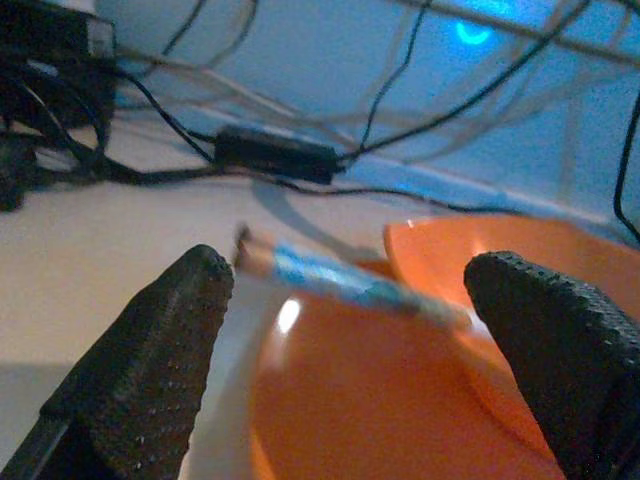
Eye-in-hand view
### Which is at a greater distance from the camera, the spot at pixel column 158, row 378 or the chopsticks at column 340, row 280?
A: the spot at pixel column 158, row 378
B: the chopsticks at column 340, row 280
B

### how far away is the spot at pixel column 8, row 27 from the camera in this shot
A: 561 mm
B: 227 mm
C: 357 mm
C

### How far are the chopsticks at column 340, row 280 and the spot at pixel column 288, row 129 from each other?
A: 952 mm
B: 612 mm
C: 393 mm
C

